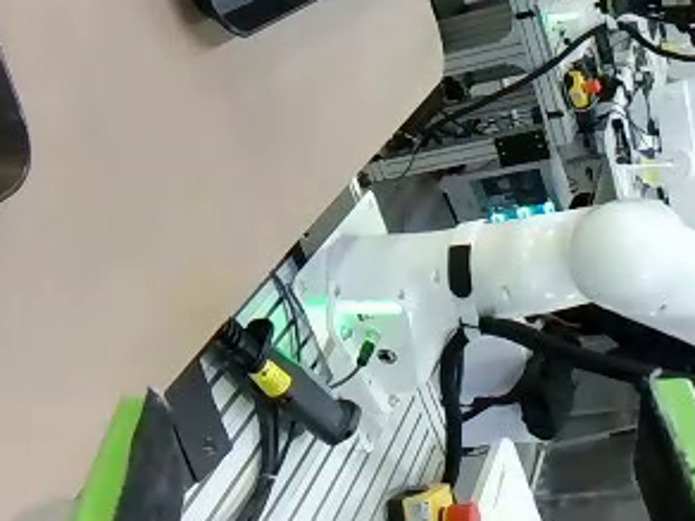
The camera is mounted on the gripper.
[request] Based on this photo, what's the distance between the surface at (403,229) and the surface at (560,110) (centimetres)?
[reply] 83.5 cm
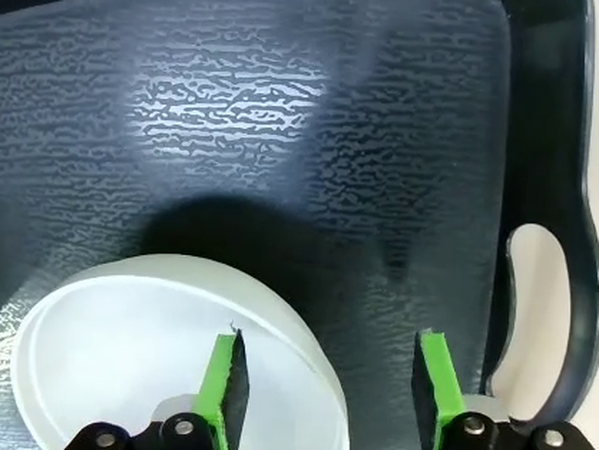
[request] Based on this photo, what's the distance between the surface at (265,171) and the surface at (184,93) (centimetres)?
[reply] 3.8 cm
